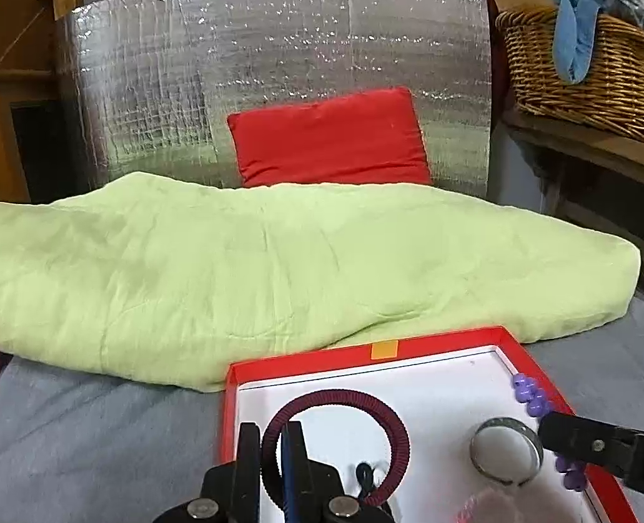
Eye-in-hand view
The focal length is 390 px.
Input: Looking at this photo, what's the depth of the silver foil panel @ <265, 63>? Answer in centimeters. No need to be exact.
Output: 77
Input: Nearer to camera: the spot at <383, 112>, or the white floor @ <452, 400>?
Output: white floor @ <452, 400>
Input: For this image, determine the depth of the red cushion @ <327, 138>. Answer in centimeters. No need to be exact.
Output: 78
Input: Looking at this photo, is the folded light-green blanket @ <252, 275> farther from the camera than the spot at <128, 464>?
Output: Yep
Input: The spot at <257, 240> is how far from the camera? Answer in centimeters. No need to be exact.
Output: 39
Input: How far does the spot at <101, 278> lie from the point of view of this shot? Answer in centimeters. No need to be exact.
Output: 29
